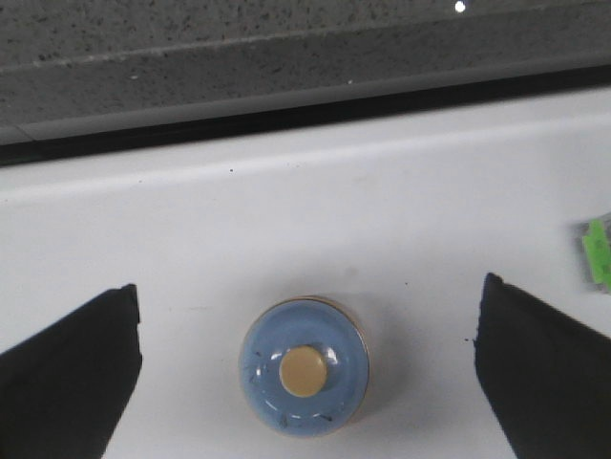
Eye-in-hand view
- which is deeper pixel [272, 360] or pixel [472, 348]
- Pixel [472, 348]
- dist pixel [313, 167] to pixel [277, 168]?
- 2.1 centimeters
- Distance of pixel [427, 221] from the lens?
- 25.7 centimeters
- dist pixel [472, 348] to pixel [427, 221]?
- 6.9 centimeters
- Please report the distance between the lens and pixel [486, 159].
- 26.6 centimeters
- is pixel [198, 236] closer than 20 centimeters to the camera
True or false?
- False
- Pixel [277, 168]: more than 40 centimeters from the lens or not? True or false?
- False
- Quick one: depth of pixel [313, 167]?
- 26.6 centimeters
